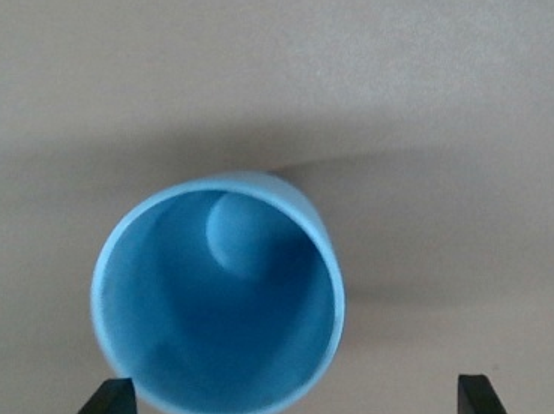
How far left or right should I steer the arm to line up with the cup seen at 219,297? In mm, please. Format: JSON Count right as positive. Answer: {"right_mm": -42}
How far ahead along the tool axis is the cup seen at 219,297 from the TCP? In mm, please. Format: JSON Answer: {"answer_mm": 106}
